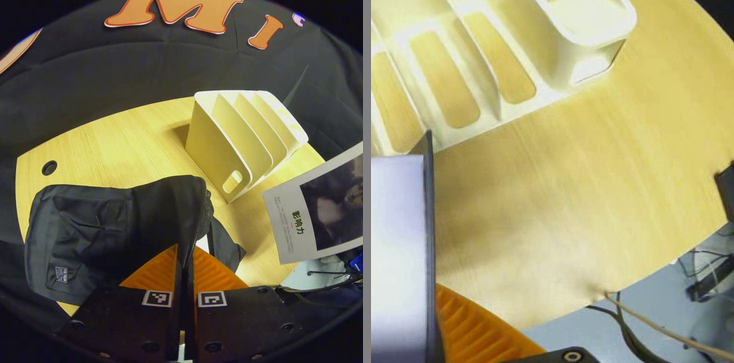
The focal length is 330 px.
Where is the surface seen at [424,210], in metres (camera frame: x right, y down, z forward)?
(-0.038, 0.010, 0.090)

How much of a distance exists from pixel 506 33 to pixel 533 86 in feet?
0.316

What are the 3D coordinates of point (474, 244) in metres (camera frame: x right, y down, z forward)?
(-0.093, 0.089, 0.387)

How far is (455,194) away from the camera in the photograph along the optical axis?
1.283ft

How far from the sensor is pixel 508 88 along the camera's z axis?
422mm

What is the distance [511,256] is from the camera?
393 mm

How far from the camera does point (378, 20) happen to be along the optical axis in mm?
340

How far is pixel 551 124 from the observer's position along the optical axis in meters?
0.426

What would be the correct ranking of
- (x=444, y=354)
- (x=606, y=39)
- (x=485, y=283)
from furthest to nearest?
(x=485, y=283), (x=606, y=39), (x=444, y=354)

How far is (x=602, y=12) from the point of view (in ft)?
0.976

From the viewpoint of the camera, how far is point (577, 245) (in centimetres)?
40.9

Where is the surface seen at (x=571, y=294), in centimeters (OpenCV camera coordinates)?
(4.0, 15.9, 40.0)

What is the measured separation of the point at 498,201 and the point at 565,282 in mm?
148

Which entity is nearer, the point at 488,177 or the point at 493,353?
the point at 493,353

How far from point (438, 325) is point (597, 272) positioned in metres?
0.335

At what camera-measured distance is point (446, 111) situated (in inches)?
15.96

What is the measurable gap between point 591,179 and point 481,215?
0.498ft

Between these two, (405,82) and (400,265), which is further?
(405,82)

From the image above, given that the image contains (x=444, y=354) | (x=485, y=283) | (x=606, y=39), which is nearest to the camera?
(x=444, y=354)

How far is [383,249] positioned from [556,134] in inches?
14.12

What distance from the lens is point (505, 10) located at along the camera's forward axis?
0.368 meters

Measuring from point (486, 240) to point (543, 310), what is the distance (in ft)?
0.434

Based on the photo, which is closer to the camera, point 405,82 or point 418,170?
point 418,170
